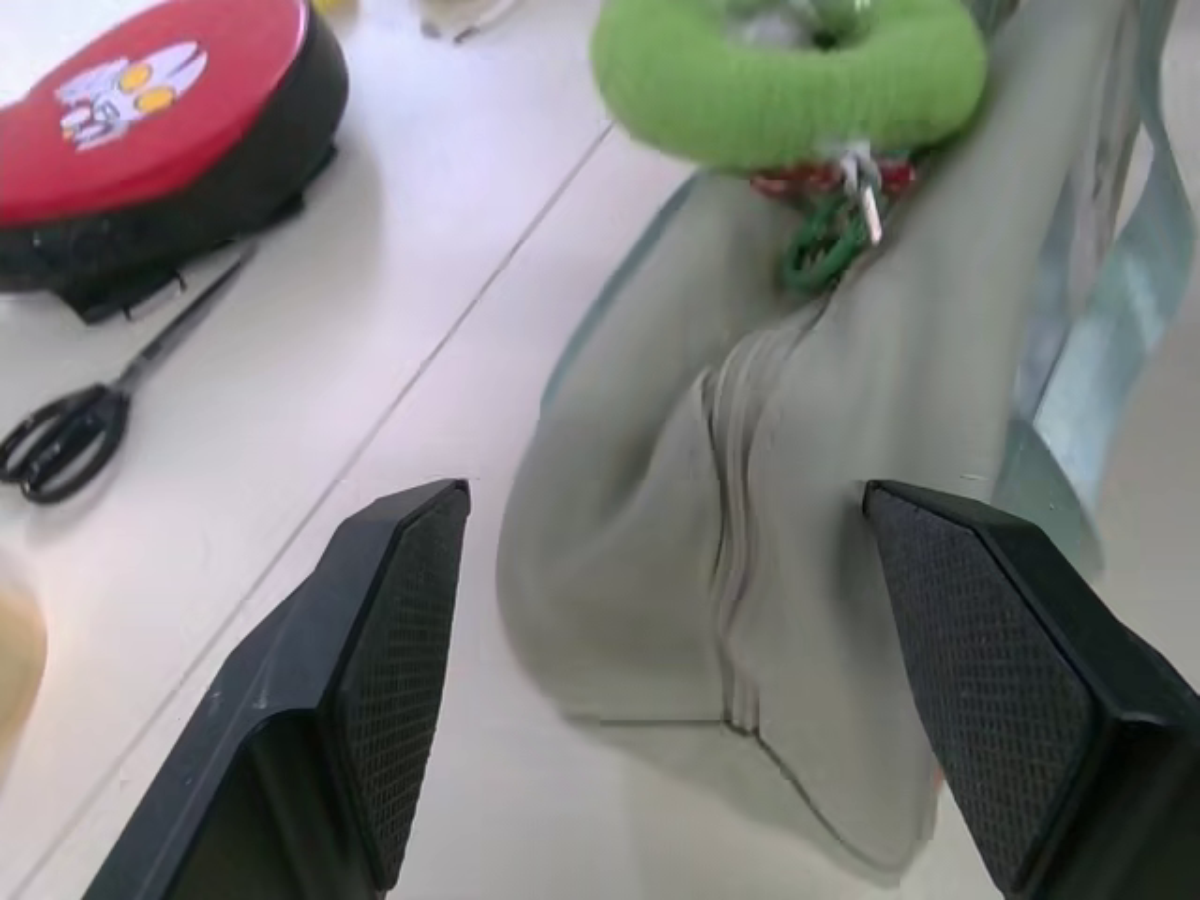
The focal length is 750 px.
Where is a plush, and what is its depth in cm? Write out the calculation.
Location: (722, 102)
Edges: (599, 85), (983, 85)
Span in the image = 983 − 599 = 384 px
Actual span ≈ 7.0 cm
Distance = focal length × actual span / span in the image = 750 × 7.0 / 384 = 13.7 cm
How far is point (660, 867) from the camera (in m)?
0.203
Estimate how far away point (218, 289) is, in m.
0.398
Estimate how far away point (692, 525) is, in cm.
11.2
